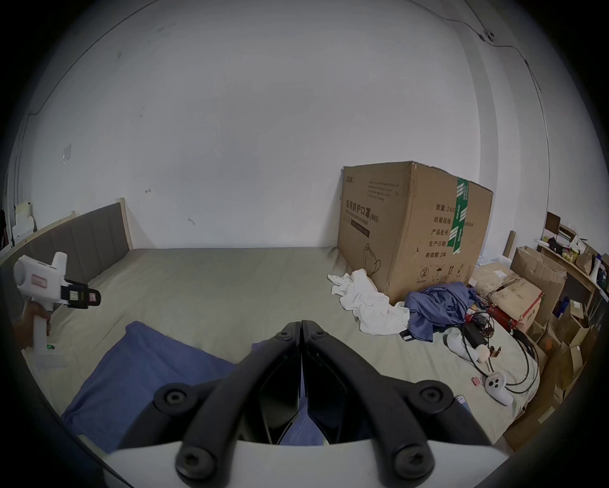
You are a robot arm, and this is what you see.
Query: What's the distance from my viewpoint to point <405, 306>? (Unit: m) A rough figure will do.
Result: 0.50 m
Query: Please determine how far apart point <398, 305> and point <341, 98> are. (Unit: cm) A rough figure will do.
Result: 110 cm
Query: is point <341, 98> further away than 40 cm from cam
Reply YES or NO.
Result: YES
